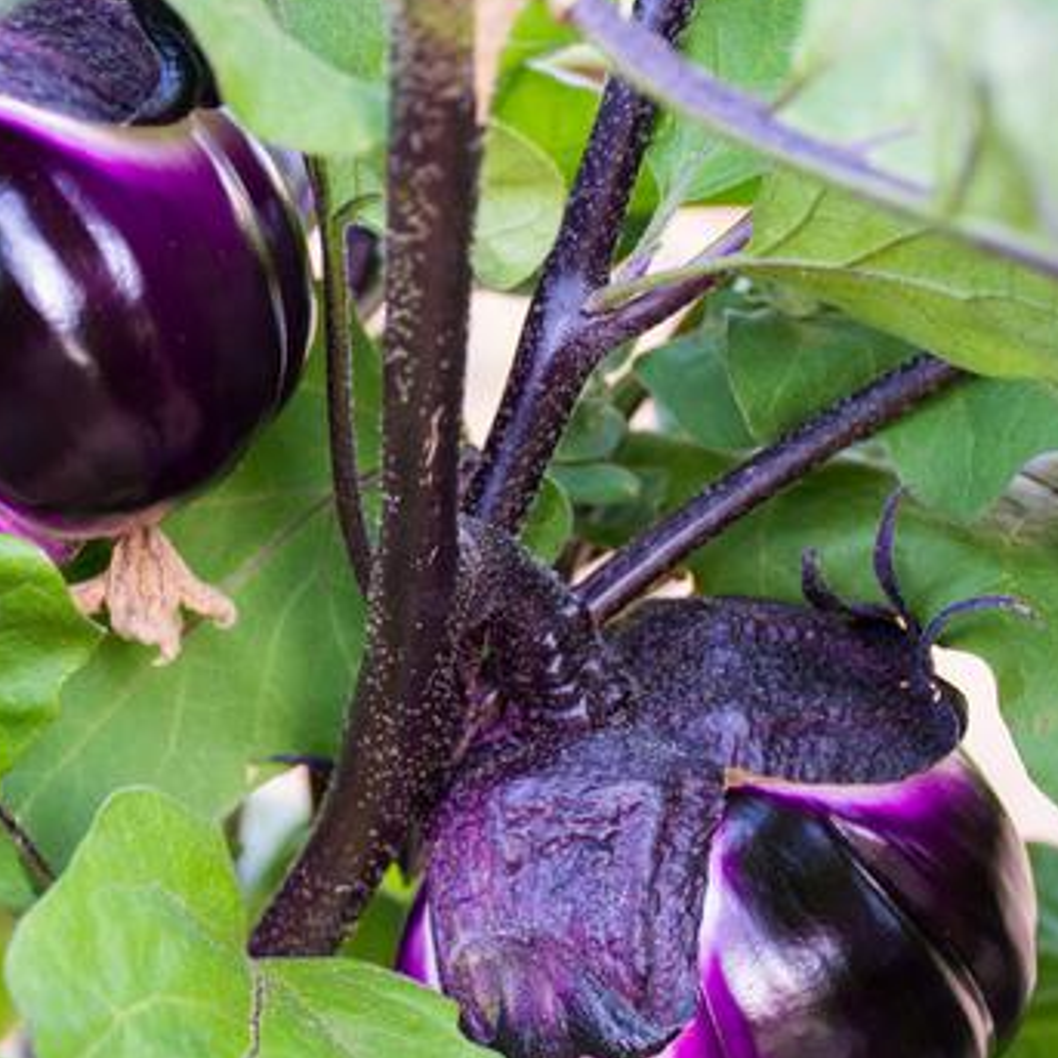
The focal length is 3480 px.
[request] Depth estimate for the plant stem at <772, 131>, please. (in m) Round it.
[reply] 0.48
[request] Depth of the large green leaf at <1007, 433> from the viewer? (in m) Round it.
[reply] 0.65
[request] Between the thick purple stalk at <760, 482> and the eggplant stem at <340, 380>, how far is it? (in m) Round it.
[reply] 0.09
